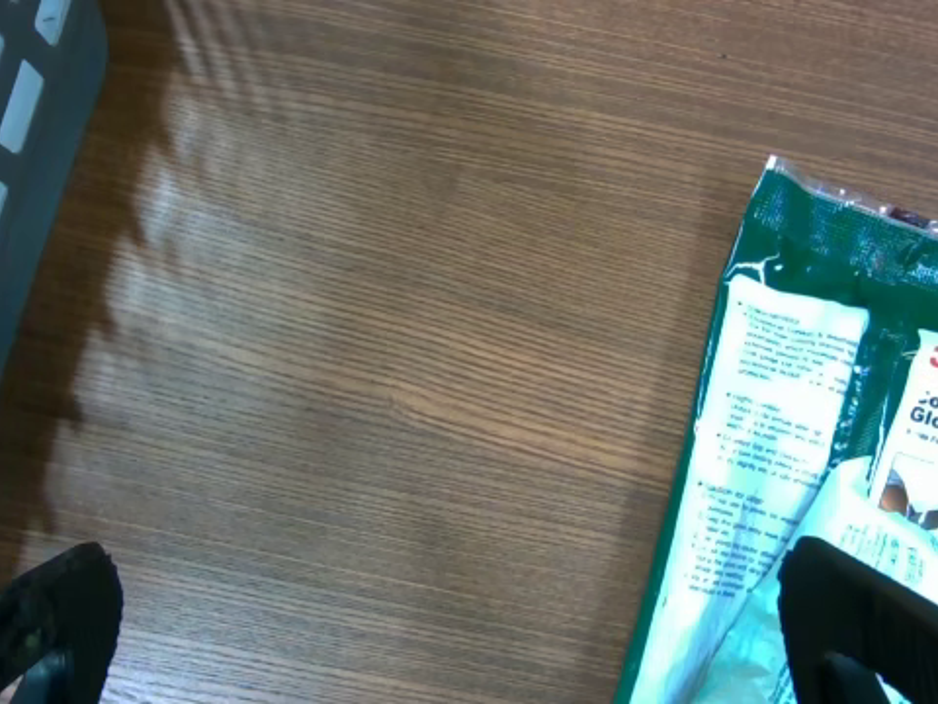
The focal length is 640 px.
Input: For someone facing the lens head-on, which arm, right or left, would have to reach across their body to touch the green glove package?
Options: left | right
Output: right
Input: If the centre marker had to be moved to sit on the green glove package, should the marker go right or left?
Options: right | left
Output: right
